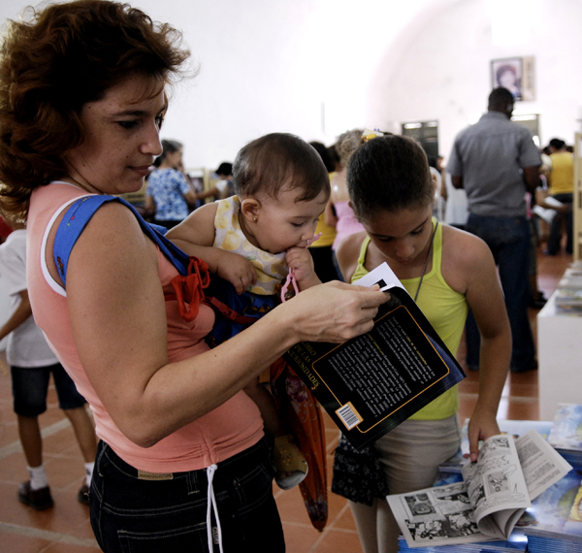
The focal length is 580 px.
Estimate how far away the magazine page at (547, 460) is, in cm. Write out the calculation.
Edges: (516, 439), (552, 485)
True span ≈ 12.8 cm
Span in the image = sqrt((552 - 516)^2 + (485 - 439)^2) = 58 px
Depth = focal length * true span / span in the image = 580 * 12.8 / 58 = 128.0 cm
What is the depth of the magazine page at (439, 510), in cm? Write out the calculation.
Edges: (387, 496), (491, 539)
True span ≈ 24.9 cm
Span in the image = sqrt((491 - 387)^2 + (539 - 496)^2) = 113 px
Depth = focal length * true span / span in the image = 580 * 24.9 / 113 = 127.8 cm
